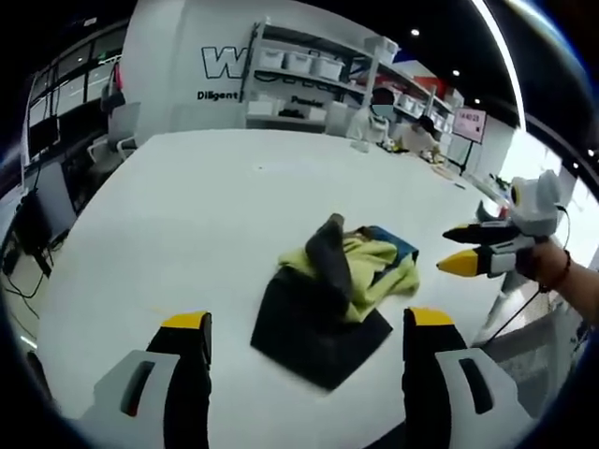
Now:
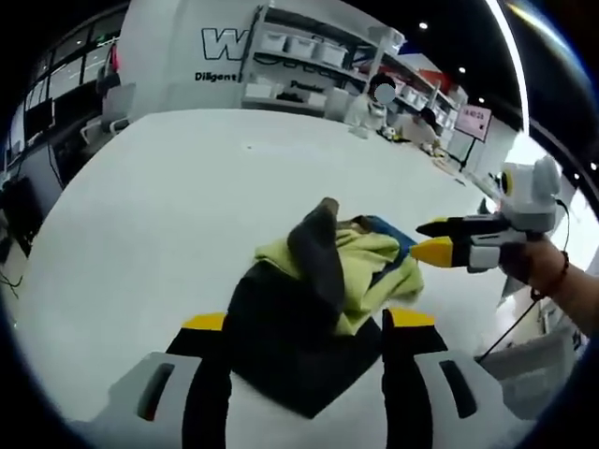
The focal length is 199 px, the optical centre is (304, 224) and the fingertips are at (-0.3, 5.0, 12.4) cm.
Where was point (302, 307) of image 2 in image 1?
[319, 300]
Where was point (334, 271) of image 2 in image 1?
[344, 272]
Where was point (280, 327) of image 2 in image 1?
[302, 317]
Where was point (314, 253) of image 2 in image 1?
[327, 258]
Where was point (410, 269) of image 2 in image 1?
[406, 269]
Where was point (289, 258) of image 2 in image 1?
[308, 263]
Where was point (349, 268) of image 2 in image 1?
[355, 269]
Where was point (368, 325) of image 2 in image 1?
[373, 314]
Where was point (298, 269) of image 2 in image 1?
[315, 271]
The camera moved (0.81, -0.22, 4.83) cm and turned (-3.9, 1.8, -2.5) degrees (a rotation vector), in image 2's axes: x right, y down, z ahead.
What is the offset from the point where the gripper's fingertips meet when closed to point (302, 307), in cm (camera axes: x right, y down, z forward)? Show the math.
Match in image 1: (319, 300)
Lens distortion: small
Without the rotation = (319, 300) rotated by (3.9, -1.8, 2.5) degrees = (309, 285)
Parallax in y = 285 - 307 = -22 px
Pixels from centre = 285 - 224 = 61 px
Depth = (focal length × move down - pixels from centre × move ahead) / parallax = (199 × (-0.22) - 61 × 4.83) / (-22) = (-43.78 - 294.63) / (-22) = -338.41 / (-22) = 15.4 cm
Right of the camera ≈ -0.2 cm
Down from the camera ≈ 6.8 cm
From the fingertips = (right, down, depth) - fingertips = (-0.2, 6.8, 15.4) - (-0.3, 5.0, 12.4) = (0.1, 1.8, 3.0) cm
Would closing now pinch that exact spot? no
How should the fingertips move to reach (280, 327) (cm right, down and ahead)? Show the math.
Match in image 1: (302, 317)
Lens distortion: too large to triangulate
Depth ≈ 14.4 cm
Right of the camera ≈ -1.9 cm
Down from the camera ≈ 8.3 cm
From the fingertips = (right, down, depth) - fingertips = (-1.9, 8.3, 14.4) - (-0.3, 5.0, 12.4) = (-1.6, 3.3, 2.0) cm
Would closing now pinch that exact spot? no
